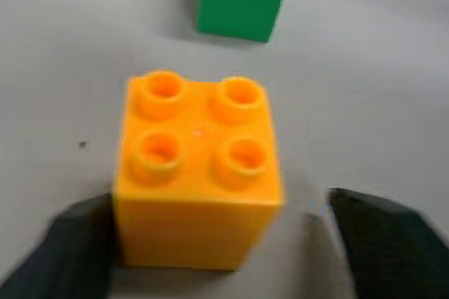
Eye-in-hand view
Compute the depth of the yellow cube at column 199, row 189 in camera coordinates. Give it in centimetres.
7.1
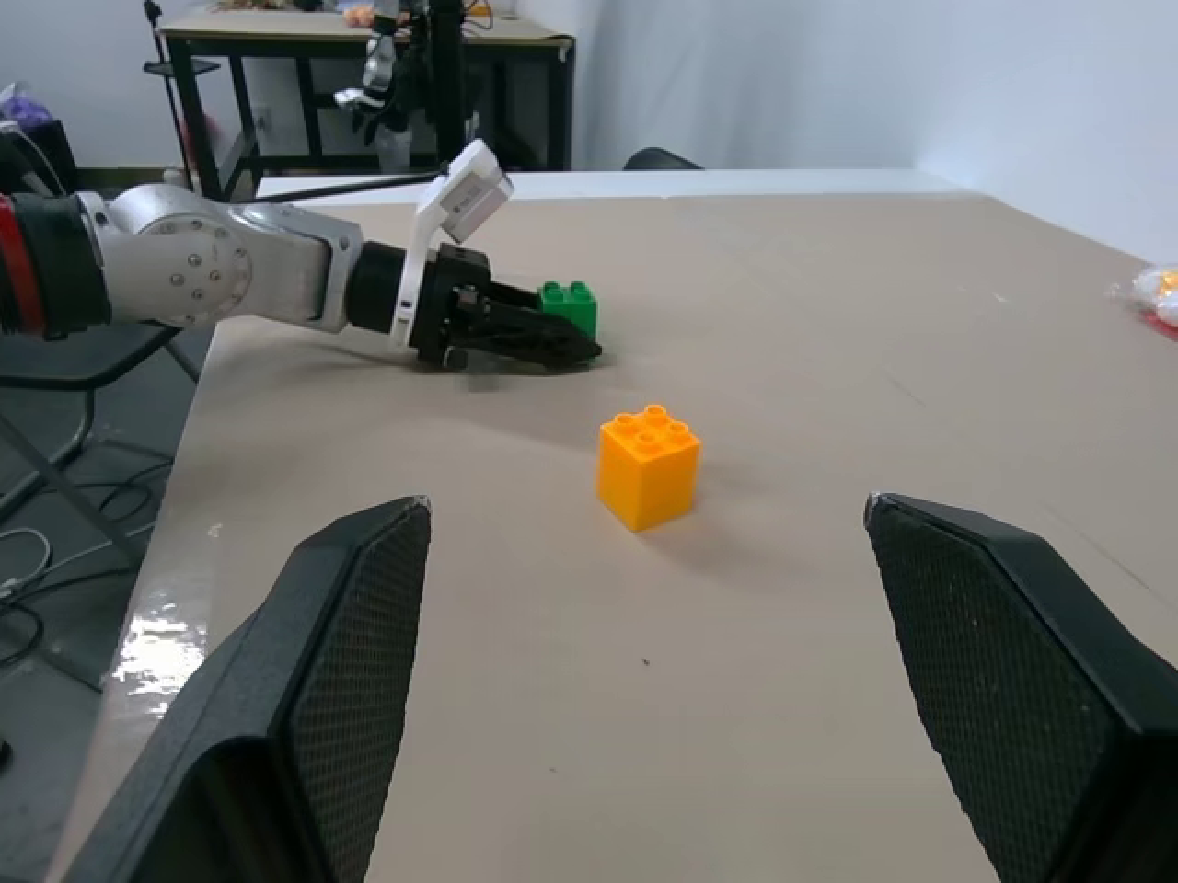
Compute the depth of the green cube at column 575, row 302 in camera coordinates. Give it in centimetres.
41.2
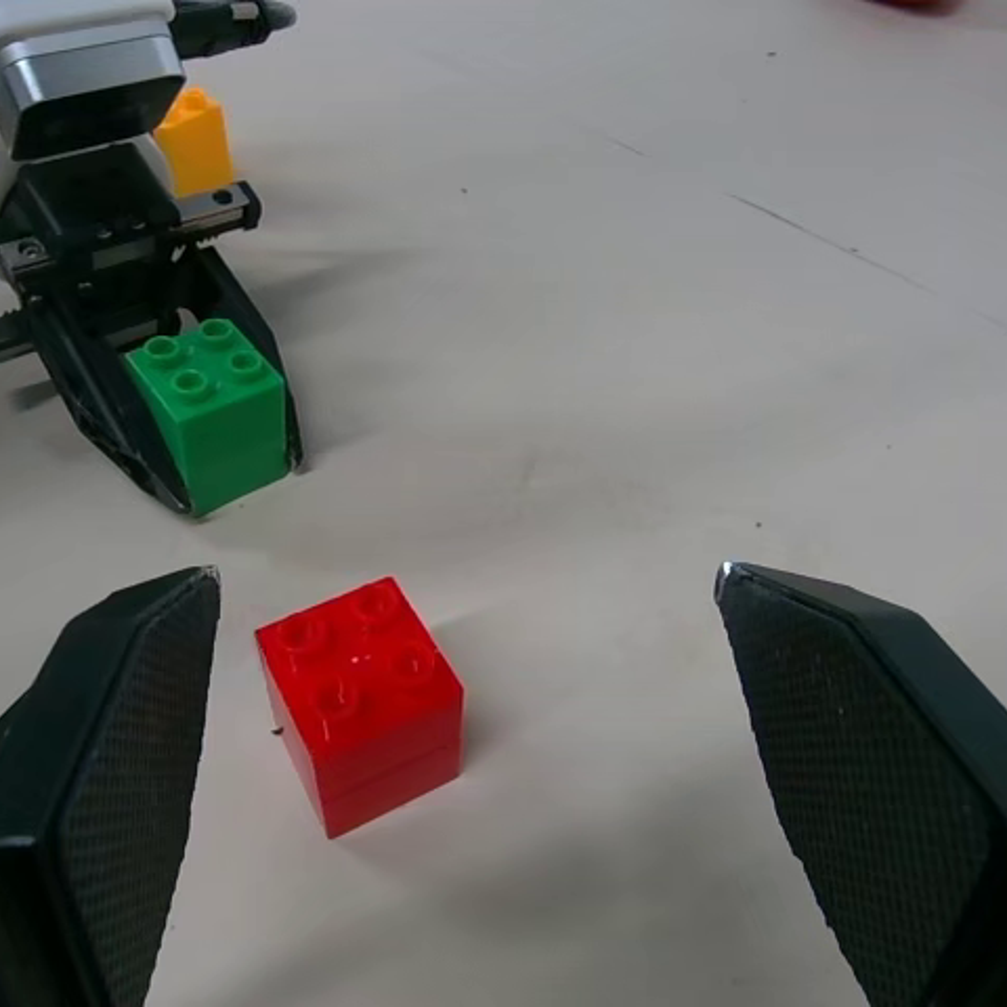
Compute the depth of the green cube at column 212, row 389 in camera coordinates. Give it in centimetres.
21.2
